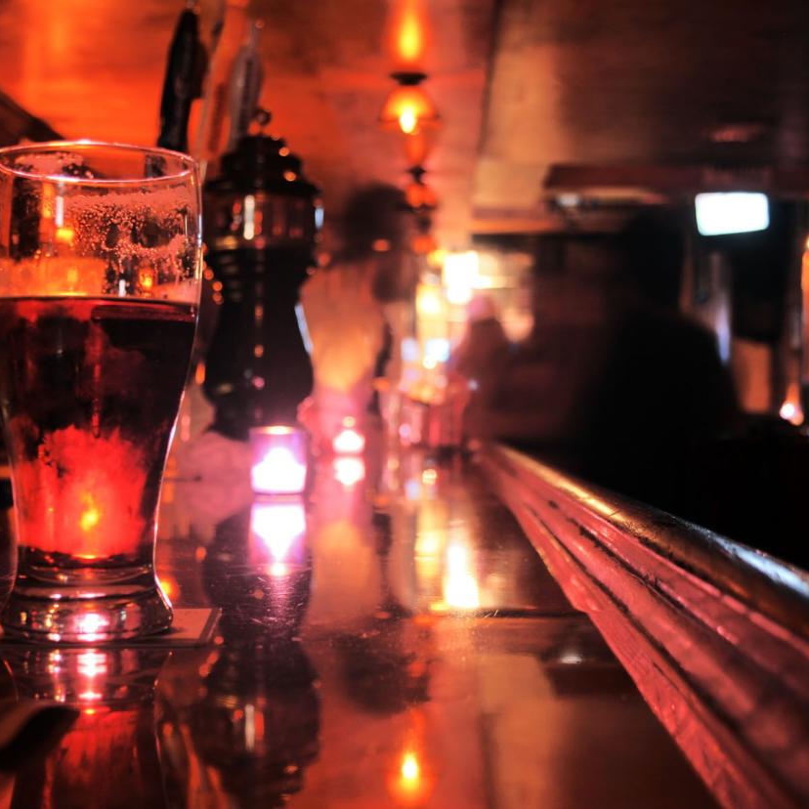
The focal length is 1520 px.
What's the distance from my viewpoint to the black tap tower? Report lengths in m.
It's about 1.8 metres away.
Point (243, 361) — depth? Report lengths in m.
I'd say 1.8 metres.
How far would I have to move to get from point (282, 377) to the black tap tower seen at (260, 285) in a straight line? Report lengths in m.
The distance is about 0.1 metres.
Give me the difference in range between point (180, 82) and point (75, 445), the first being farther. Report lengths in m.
0.6 metres.
